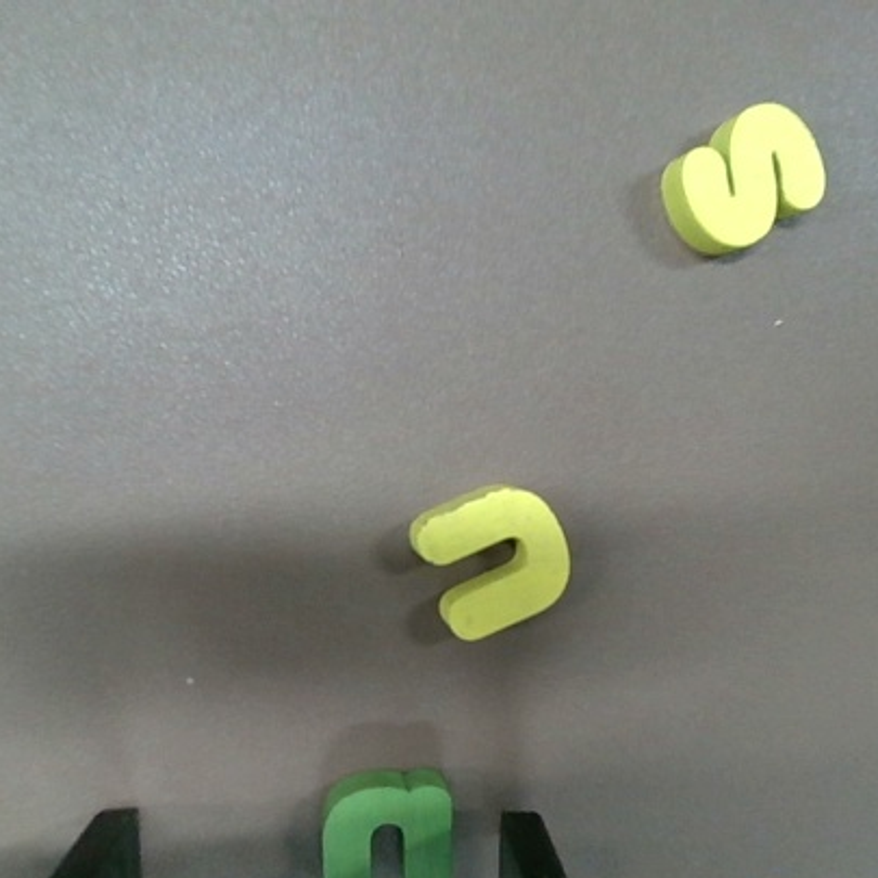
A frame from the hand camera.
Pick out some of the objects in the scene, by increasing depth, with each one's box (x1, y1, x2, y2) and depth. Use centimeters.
1. yellow foam letter: [661, 104, 826, 256], 13.9 cm
2. yellow foam letter: [410, 486, 570, 642], 14.4 cm

